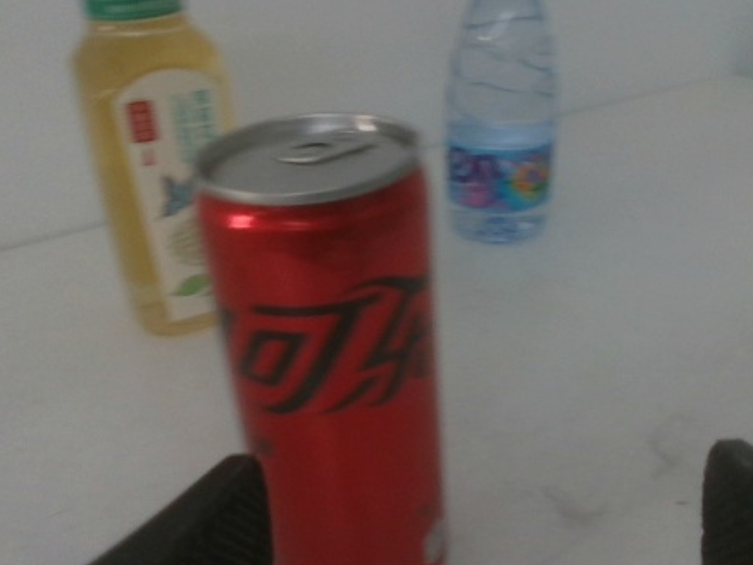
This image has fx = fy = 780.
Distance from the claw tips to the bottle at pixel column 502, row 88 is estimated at 34.2 centimetres.
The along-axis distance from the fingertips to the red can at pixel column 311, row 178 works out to 7.5 centimetres.
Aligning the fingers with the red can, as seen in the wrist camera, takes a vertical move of 3.3 centimetres up.
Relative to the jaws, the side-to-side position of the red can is 3.8 centimetres to the left.
